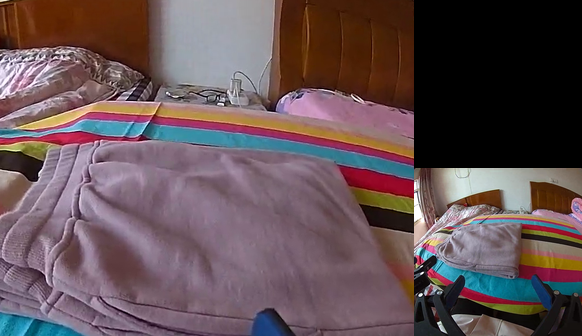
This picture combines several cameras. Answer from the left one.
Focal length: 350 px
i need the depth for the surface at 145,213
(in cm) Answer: 25.6 cm
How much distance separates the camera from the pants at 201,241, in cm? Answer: 24.5 cm
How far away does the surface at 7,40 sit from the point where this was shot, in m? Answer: 1.546 m
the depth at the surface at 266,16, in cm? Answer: 162.6 cm
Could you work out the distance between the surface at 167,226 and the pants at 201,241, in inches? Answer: 1.1 in
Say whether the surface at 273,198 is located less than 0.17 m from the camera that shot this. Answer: No
